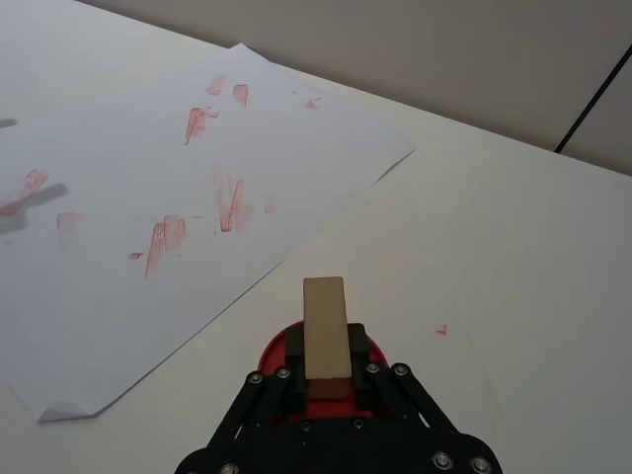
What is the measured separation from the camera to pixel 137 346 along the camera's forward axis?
0.192m

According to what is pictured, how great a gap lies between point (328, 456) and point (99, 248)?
18.7 centimetres

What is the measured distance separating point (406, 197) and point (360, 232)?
0.052 metres

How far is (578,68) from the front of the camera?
0.316 m

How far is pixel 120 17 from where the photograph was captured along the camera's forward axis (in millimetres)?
398

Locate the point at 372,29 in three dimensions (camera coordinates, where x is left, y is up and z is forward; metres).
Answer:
(-0.049, 0.186, 0.344)

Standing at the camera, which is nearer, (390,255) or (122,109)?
(390,255)

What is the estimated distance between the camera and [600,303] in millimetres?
252

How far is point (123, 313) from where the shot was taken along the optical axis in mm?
201

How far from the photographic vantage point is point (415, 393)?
0.441 ft

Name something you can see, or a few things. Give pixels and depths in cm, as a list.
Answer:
- block (325, 327): 15.9 cm

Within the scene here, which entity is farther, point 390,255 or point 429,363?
point 390,255

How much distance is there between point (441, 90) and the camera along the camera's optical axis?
0.361m

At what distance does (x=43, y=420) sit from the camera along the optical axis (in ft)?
0.544

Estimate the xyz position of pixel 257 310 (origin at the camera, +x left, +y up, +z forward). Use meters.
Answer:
(0.034, -0.040, 0.214)

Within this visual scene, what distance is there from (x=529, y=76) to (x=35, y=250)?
388 mm

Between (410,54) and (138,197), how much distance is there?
262 millimetres
